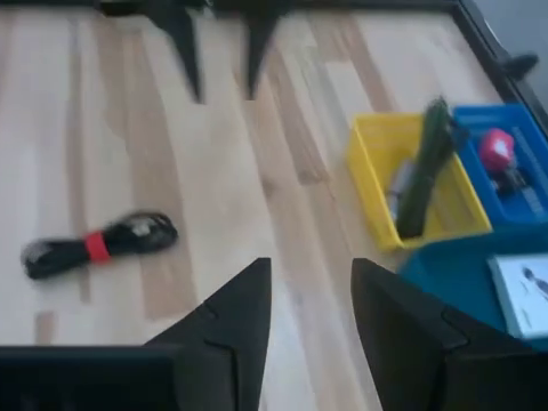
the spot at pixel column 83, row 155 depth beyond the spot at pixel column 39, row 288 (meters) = 0.063
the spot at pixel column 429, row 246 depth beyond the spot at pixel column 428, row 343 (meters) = 0.286
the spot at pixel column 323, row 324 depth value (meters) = 0.356
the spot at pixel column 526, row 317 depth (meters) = 0.376
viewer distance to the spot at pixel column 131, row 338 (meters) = 0.319
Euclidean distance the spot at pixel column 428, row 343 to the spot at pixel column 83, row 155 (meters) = 0.399
